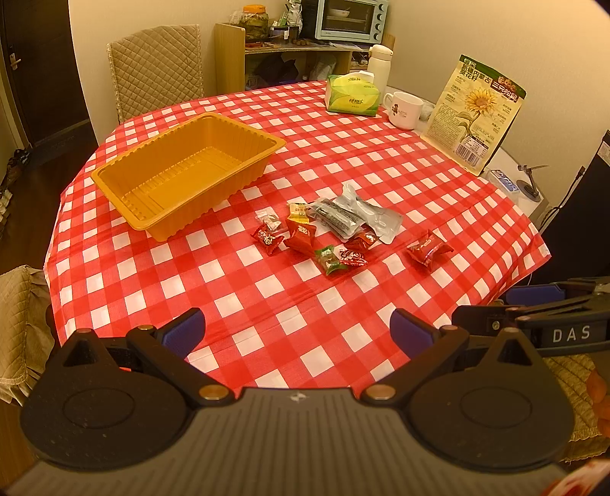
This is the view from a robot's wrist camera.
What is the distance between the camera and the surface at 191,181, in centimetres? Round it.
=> 47
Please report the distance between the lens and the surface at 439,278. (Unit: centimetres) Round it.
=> 38
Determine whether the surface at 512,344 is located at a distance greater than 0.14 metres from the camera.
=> nope
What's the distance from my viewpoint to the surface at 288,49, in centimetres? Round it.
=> 108
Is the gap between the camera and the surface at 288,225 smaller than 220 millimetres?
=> nope
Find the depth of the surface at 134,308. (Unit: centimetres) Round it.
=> 31
